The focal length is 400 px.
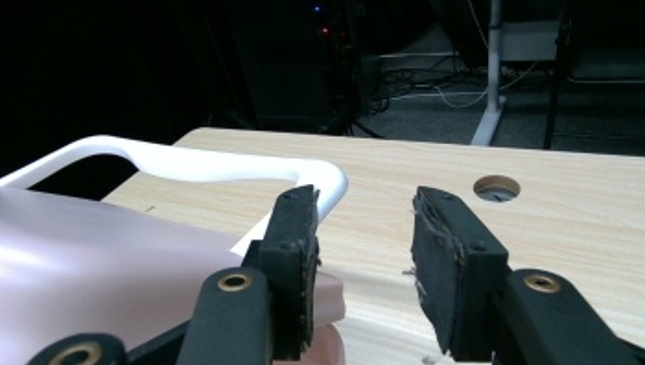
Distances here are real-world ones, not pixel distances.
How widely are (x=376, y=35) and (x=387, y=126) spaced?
0.668m

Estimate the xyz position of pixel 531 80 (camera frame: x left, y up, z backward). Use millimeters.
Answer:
(-956, 467, -1814)

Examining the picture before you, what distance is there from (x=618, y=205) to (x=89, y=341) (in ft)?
1.524

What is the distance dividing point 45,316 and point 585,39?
129.4cm

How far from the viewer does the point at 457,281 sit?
76 mm

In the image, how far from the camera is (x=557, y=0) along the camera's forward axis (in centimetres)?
166.0

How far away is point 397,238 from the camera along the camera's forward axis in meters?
0.418

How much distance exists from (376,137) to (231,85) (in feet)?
2.135

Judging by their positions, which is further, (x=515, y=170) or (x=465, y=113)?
(x=465, y=113)

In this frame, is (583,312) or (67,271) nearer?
(583,312)

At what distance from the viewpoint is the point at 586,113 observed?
1574 mm

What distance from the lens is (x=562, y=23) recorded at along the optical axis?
1.019 meters

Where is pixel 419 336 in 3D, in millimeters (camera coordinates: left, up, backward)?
(-80, -127, -324)

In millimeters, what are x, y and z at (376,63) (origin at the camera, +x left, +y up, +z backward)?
(-281, 611, -2074)

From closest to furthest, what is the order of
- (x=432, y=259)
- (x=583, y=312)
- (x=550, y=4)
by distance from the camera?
(x=583, y=312), (x=432, y=259), (x=550, y=4)

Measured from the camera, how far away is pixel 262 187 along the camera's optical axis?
0.550 meters

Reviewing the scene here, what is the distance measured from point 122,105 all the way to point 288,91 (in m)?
0.665

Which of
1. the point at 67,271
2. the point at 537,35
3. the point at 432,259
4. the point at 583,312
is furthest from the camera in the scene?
the point at 537,35

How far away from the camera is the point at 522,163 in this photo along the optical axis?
47.3cm

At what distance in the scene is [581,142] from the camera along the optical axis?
142.6cm

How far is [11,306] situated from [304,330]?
3.46 inches

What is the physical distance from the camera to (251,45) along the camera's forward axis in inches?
63.46

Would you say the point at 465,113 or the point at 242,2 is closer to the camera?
the point at 242,2
